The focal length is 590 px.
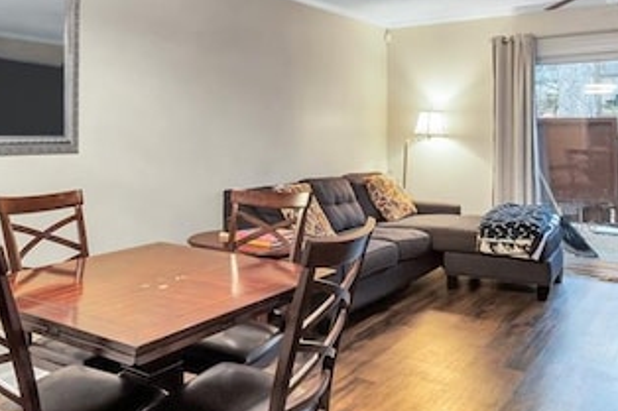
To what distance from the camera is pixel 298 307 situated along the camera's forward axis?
1.55m

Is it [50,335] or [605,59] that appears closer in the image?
[50,335]

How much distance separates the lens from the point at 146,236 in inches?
143

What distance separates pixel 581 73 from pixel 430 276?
234 centimetres

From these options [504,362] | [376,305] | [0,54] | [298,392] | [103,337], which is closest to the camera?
[103,337]

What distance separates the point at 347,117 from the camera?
18.8 feet

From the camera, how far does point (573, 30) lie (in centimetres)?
526

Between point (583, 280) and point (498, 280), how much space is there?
1.03 m

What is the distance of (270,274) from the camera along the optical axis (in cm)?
217

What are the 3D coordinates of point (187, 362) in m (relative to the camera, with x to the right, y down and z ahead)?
(-0.48, 0.60, 2.37)

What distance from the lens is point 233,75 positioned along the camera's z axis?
4.27m

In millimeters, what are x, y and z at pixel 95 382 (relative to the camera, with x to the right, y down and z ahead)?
(-675, 548, 1910)

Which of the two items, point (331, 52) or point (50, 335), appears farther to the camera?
point (331, 52)

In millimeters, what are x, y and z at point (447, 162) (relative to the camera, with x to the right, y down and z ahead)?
(1423, -470, 6082)

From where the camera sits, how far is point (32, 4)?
2890 millimetres

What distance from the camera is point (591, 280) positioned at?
5.25m

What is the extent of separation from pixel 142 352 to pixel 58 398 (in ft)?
1.74

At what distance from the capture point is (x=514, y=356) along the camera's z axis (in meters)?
3.51

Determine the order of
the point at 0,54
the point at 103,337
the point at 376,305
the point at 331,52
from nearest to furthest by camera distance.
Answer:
the point at 103,337 < the point at 0,54 < the point at 376,305 < the point at 331,52

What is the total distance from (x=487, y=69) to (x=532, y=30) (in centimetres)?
55

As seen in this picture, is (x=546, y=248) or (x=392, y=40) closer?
(x=546, y=248)

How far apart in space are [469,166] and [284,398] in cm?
475

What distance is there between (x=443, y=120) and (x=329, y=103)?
1.29 meters
